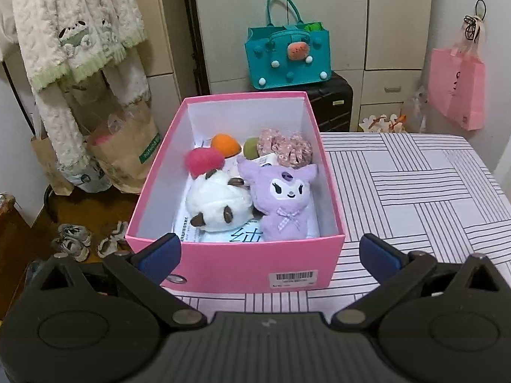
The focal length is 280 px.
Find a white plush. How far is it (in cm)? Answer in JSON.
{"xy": [219, 204], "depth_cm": 31.7}
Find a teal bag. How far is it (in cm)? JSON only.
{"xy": [285, 55], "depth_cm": 91.3}
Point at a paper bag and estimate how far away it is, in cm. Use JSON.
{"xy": [125, 153], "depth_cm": 102.3}
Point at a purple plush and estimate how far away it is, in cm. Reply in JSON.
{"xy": [279, 190], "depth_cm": 31.3}
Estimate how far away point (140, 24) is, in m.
0.912
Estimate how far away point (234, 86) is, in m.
1.156
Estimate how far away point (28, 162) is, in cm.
104.1
